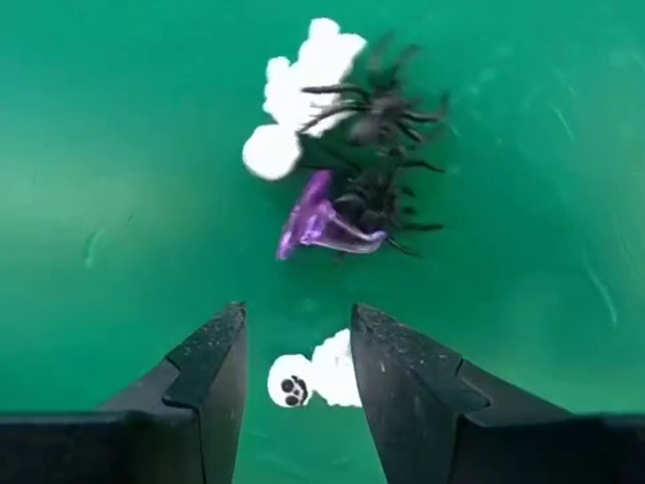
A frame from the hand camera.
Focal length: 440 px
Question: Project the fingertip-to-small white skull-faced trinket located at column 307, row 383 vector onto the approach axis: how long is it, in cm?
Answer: 0.8 centimeters

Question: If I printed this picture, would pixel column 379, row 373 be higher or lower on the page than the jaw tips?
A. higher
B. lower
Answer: B.

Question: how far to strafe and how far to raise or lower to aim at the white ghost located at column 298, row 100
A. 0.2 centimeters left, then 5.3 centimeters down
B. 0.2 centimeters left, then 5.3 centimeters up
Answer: B.

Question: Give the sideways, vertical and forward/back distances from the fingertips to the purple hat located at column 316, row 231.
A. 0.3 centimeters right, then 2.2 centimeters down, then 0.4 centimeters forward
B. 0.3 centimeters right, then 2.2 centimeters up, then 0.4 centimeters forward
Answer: B.

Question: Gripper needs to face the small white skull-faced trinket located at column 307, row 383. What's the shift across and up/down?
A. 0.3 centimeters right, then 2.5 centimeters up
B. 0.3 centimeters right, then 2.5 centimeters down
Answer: B.

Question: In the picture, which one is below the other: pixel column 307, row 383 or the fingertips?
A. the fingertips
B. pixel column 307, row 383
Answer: B.

